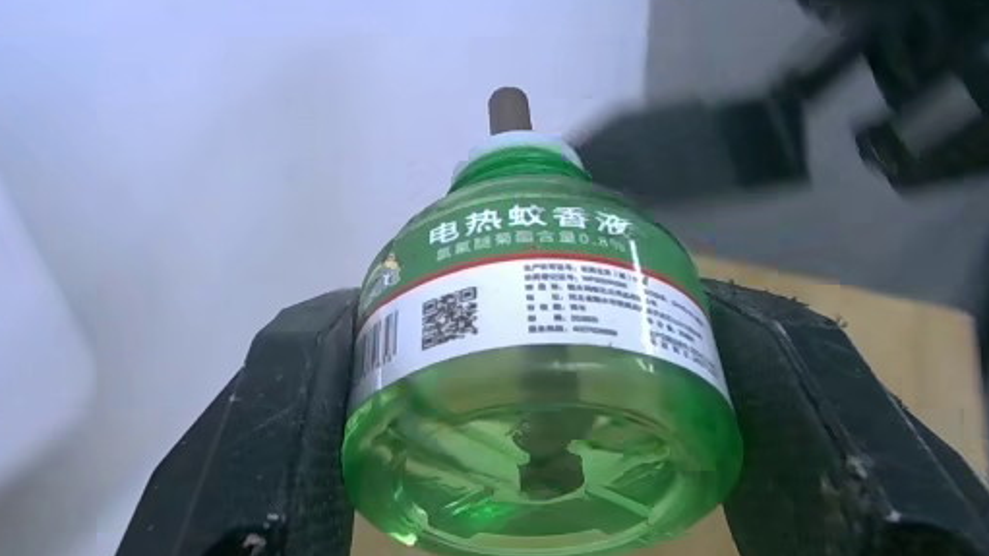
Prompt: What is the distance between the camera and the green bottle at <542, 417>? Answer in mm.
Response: 70 mm

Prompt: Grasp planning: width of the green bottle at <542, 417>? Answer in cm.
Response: 4.6 cm

